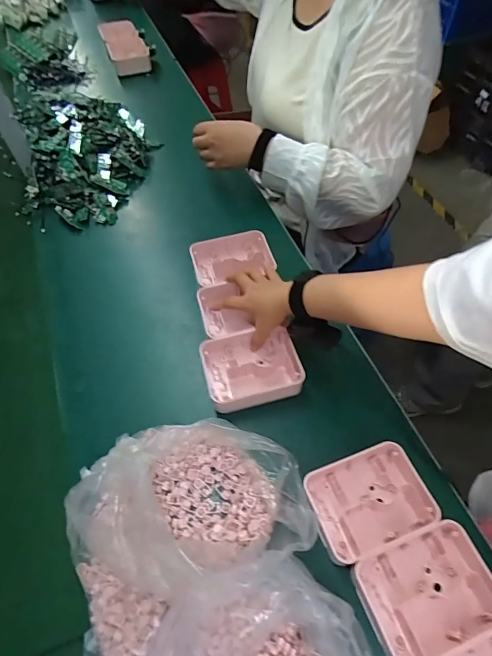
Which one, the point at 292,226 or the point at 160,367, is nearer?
the point at 160,367

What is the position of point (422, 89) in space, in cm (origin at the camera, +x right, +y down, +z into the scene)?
(27.0, -36.4, 61.6)

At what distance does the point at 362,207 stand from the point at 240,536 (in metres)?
0.567

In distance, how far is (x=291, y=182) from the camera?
2.324ft

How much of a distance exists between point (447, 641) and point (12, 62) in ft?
4.901

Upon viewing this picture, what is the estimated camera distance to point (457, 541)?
0.410 metres

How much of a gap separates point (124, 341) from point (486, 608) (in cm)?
56.5

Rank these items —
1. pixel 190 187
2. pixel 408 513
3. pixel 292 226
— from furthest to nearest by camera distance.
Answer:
pixel 292 226
pixel 190 187
pixel 408 513

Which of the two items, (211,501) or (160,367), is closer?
(211,501)

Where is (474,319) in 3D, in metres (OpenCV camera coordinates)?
(0.184, -0.007, 0.316)

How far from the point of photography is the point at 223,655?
35.8cm

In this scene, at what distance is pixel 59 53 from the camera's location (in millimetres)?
1109

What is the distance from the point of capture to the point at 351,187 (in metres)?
0.686

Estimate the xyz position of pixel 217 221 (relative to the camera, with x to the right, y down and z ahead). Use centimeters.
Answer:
(-5.5, -20.5, 76.4)

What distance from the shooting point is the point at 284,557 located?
389mm

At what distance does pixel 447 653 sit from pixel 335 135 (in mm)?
725

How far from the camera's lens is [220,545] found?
41.9cm

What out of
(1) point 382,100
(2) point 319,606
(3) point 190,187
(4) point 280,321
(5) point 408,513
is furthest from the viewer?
(3) point 190,187

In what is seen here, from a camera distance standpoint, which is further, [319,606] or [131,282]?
[131,282]

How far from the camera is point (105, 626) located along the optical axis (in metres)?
0.383

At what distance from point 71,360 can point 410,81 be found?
2.185 ft

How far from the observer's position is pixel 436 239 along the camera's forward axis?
1.743 metres

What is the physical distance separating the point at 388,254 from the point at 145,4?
1237 millimetres
